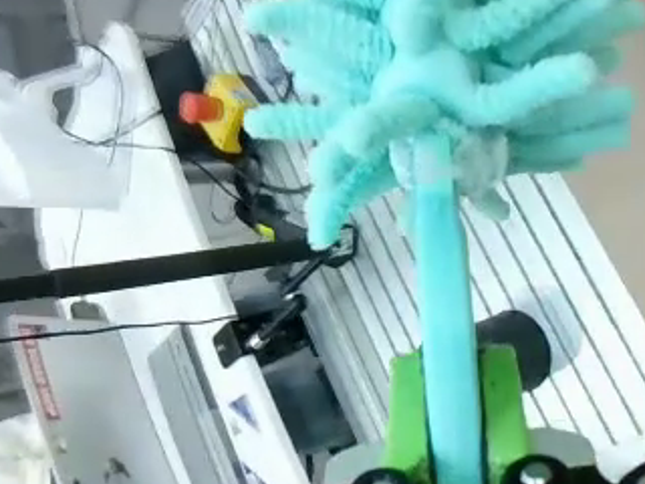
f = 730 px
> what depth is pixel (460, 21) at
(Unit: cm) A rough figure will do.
13 cm
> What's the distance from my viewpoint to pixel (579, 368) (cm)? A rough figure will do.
62 cm
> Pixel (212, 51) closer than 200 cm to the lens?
yes
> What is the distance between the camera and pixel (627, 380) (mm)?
581 mm
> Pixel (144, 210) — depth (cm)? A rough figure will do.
101 cm
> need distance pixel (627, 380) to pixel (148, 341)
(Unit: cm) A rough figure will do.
70 cm
